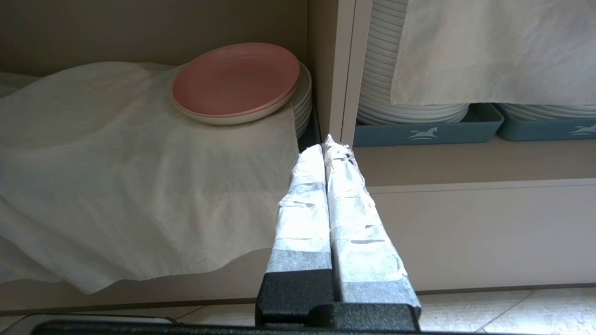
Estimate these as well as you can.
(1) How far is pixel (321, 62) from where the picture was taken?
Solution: From where the picture was taken, pixel (321, 62) is about 37.2 centimetres away.
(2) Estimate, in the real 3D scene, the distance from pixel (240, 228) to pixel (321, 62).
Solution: From pixel (240, 228) to pixel (321, 62) it is 25.3 centimetres.
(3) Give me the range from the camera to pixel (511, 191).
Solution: From the viewpoint of this photo, pixel (511, 191) is 42.8 centimetres away.
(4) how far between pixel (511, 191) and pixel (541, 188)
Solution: The straight-line distance between pixel (511, 191) and pixel (541, 188) is 4.4 centimetres.
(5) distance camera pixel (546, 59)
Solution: From the viewpoint of this photo, pixel (546, 59) is 37.6 centimetres away.
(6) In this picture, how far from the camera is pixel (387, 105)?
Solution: Pixel (387, 105) appears at a camera distance of 42.7 centimetres.
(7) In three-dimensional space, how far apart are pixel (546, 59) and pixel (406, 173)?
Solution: Between pixel (546, 59) and pixel (406, 173), the distance is 22.3 centimetres.
